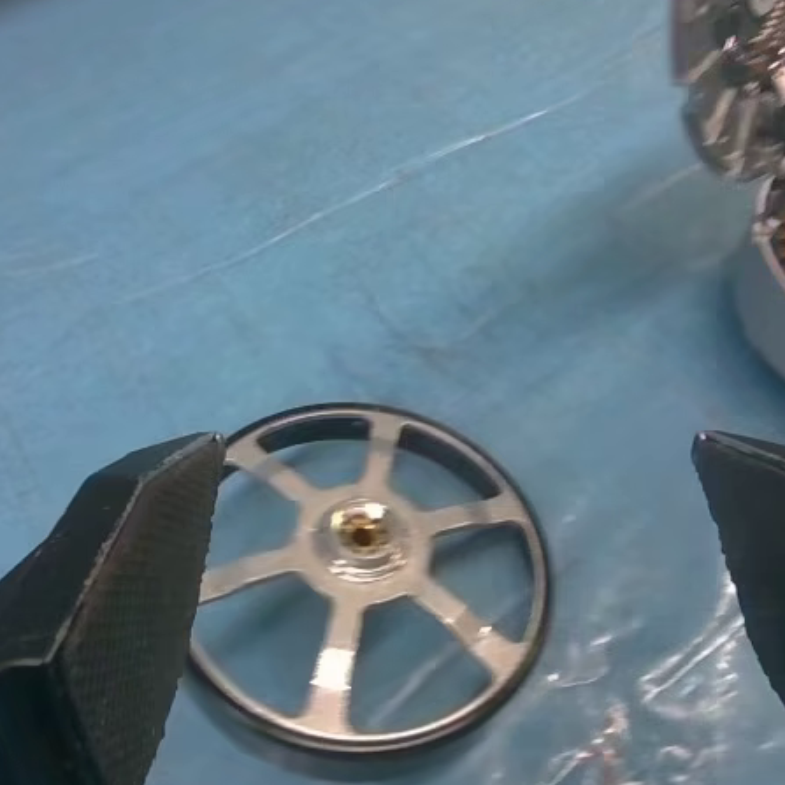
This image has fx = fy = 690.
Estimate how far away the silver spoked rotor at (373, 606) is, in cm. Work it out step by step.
Real size ~ 7.8 cm
Endpoints: (345, 754), (410, 414)
Apparent size = sqrt((410 - 345)**2 + (754 - 414)**2) = 346 px
Distance = focal length * real size / apparent size = 690 * 7.8 / 346 = 15.6 cm
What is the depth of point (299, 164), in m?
0.259
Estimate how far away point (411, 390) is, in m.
0.198
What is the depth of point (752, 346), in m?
0.192
